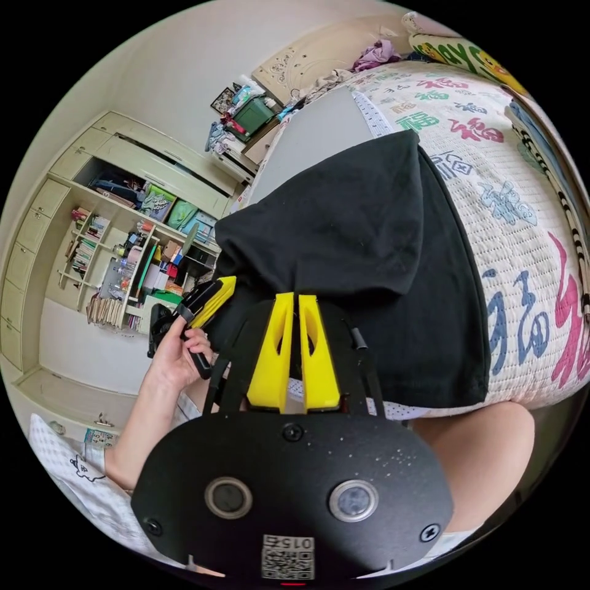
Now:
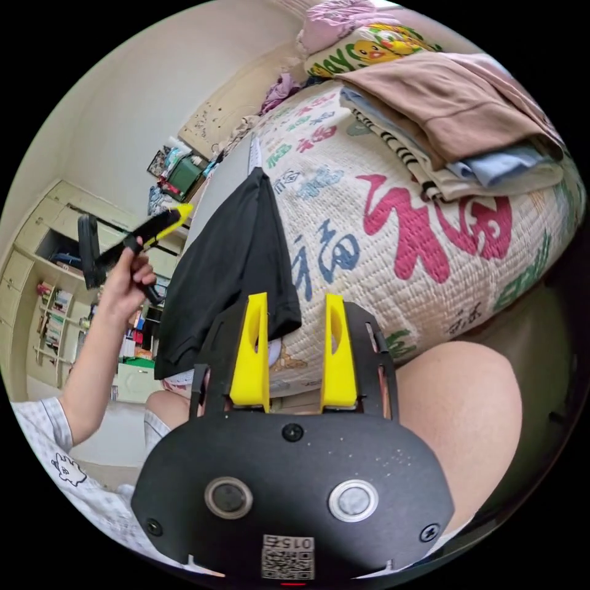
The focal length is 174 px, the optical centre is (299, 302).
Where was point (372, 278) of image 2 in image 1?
[542, 371]
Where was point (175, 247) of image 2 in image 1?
[228, 189]
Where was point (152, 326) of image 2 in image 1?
[189, 263]
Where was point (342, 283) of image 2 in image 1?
[527, 367]
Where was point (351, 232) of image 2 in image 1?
[547, 310]
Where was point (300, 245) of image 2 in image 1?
[494, 286]
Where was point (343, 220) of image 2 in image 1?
[541, 287]
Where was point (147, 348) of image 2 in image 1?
[179, 284]
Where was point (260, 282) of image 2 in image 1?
[439, 316]
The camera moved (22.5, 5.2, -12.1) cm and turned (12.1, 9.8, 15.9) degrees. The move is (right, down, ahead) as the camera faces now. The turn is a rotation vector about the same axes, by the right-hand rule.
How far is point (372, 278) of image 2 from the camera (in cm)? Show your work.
In image 1: (542, 371)
Lens distortion: too large to triangulate
Depth by eye ≈ 22.5 cm
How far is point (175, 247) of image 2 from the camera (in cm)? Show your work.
In image 1: (228, 189)
Lens distortion: too large to triangulate
Depth by eye ≈ 302.1 cm
